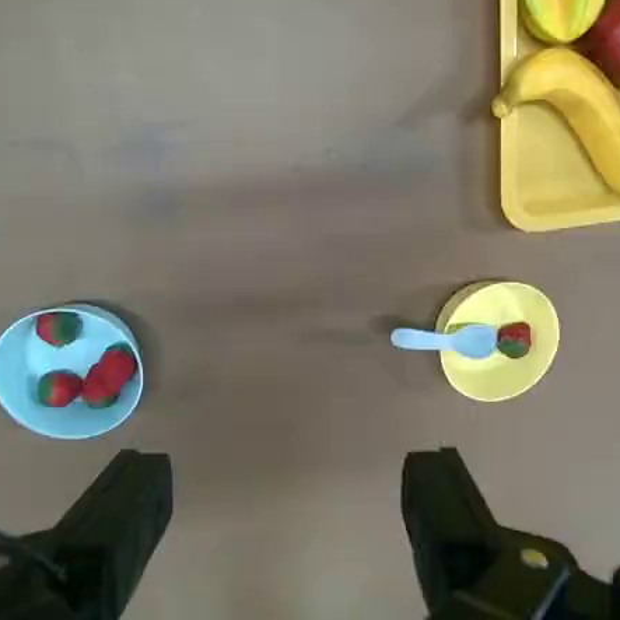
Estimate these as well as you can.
How wide does the red strawberry at x=59, y=388 measure in centimeters? Digits only.
3.6
camera to the yellow bowl at x=497, y=378 distance pls
Use centimeters. Digits only.
53.0
